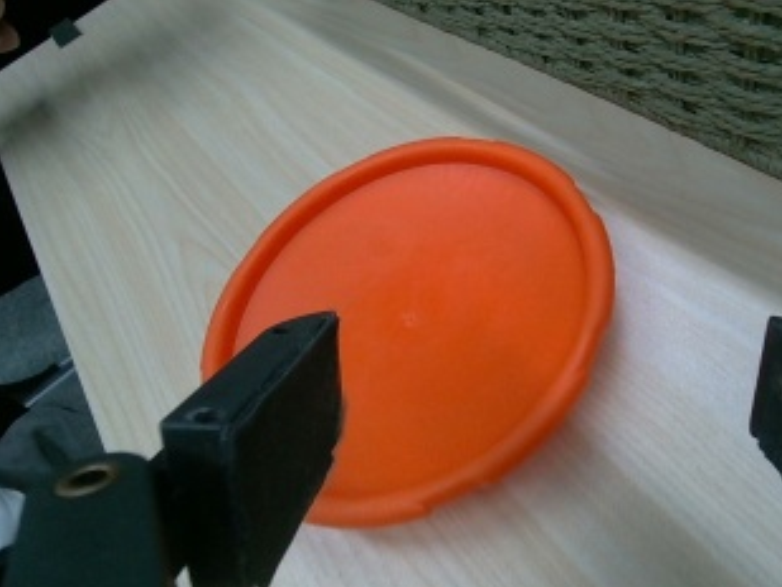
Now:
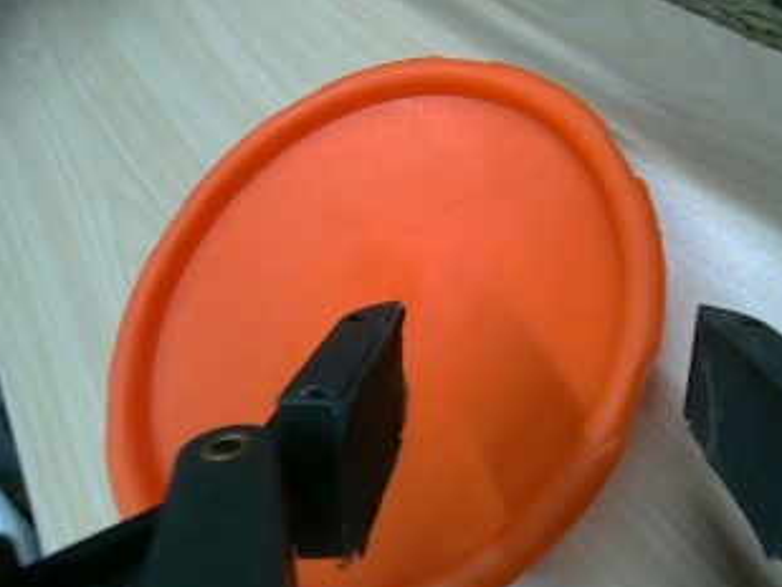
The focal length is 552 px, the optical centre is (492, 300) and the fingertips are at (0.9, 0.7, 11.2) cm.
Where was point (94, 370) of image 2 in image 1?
[169, 370]
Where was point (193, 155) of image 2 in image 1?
[253, 210]
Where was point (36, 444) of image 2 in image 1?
[117, 426]
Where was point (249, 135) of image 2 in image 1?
[303, 194]
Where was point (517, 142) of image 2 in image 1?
[512, 195]
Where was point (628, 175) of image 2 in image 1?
[590, 212]
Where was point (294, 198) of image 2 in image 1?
[338, 240]
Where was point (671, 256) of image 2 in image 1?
[620, 268]
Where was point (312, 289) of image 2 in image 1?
[353, 304]
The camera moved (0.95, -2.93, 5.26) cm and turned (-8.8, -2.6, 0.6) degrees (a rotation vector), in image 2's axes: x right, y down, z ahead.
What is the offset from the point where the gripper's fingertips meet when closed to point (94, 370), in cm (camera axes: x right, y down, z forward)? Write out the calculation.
Match in image 1: (169, 370)
Lens distortion: small
Corrected for the turn = (169, 370) rotated by (8.8, 2.6, -0.6) degrees = (204, 287)
Shift in x = 204 − 94 = 110 px
Pixels from centre = 204 − 492 = -288 px
Depth = (focal length × move right − pixels from centre × move ahead) ÷ shift = (552 × 0.95 − (-288) × 5.26) ÷ 110 = (524.4 − (-1514.88)) ÷ 110 = 2039.28 ÷ 110 = 18.5 cm
Right of the camera ≈ -13.5 cm
Down from the camera ≈ 2.4 cm
From the fingertips = (right, down, depth) − fingertips = (-13.5, 2.4, 18.5) − (0.9, 0.7, 11.2) = (-14.4, 1.7, 7.3) cm
Between the fingers? no
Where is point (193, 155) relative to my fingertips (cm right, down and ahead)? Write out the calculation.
Match in image 1: (253, 210)
Lens distortion: small
Corrected for the turn = (253, 210) rotated by (8.8, 2.6, -0.6) degrees = (273, 125)
Shift in x = 273 − 193 = 80 px
Pixels from centre = 273 − 492 = -219 px
Depth = (focal length × move right − pixels from centre × move ahead) ÷ shift = (552 × 0.95 − (-219) × 5.26) ÷ 80 = (524.4 − (-1151.94)) ÷ 80 = 1676.34 ÷ 80 = 21.0 cm
Right of the camera = (x − centre x) × depth ÷ focal length = (193 − 492) × 21.0 ÷ 552 = -11.4 cm
Down from the camera = (y − centre y) × depth ÷ focal length = (155 − 300) × 21.0 ÷ 552 = -5.5 cm
From the fingertips = (right, down, depth) − fingertips = (-11.4, -5.5, 21.0) − (0.9, 0.7, 11.2) = (-12.3, -6.2, 9.8) cm
Between the fingers? no
